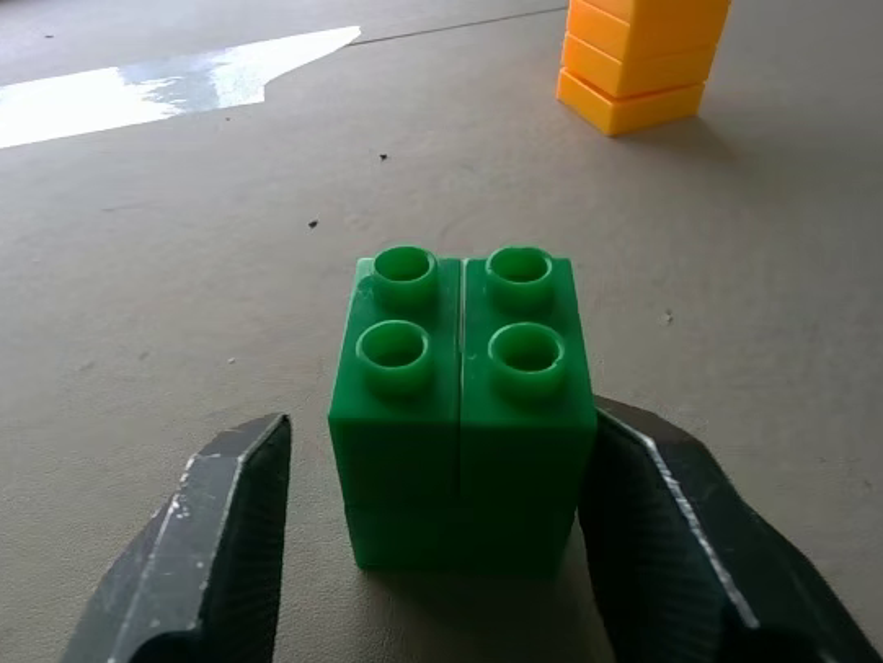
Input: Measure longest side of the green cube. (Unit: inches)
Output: 1.9 inches or so.
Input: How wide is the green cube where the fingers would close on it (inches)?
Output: Best guess: 1.3 inches.
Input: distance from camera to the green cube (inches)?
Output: The camera is 3.2 inches from the green cube.
